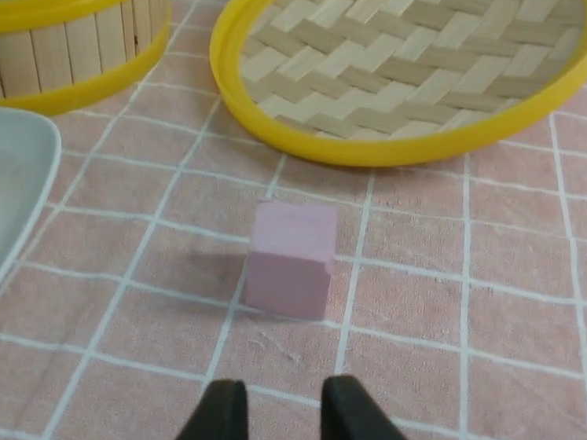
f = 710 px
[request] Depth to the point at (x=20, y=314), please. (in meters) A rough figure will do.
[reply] Approximately 0.28 m.
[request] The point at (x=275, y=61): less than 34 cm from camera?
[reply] no
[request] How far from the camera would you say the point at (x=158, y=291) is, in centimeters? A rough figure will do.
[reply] Approximately 30 cm.
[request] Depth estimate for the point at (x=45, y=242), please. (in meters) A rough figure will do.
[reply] About 0.32 m.
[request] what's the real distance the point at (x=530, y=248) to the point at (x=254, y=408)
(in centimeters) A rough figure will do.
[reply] 16 cm
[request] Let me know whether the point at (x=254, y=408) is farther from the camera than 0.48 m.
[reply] no
